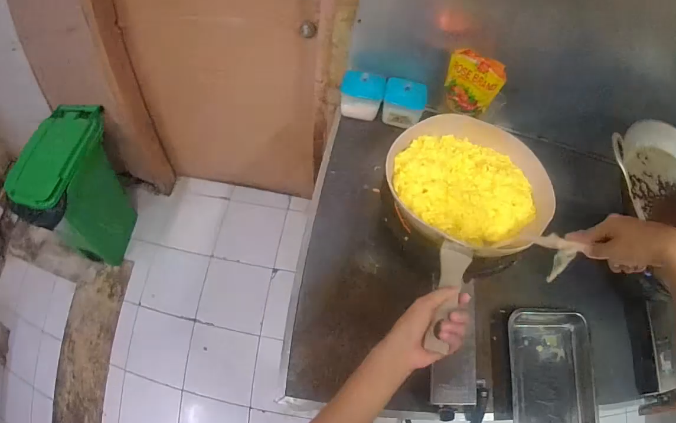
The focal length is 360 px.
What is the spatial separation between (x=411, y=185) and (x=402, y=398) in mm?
395

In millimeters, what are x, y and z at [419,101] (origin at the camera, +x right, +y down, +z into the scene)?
(199, -279, 872)

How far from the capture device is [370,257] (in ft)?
2.401

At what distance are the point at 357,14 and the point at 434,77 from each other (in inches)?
10.21

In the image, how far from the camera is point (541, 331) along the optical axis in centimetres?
66.0

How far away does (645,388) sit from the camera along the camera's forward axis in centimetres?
57.6

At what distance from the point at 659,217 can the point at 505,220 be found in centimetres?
38.3

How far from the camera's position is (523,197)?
620 millimetres

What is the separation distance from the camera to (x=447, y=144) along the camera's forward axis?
0.671m

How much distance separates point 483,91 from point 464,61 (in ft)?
0.280

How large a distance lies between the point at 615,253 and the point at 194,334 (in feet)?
5.031

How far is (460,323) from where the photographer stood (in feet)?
1.357

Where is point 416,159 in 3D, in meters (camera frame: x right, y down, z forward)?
(0.138, -0.093, 0.629)

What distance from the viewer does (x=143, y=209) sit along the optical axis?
5.593ft

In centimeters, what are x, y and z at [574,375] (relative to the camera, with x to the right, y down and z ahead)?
(49.2, 36.1, 59.8)

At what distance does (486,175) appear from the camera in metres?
0.631

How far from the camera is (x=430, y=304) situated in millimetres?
421
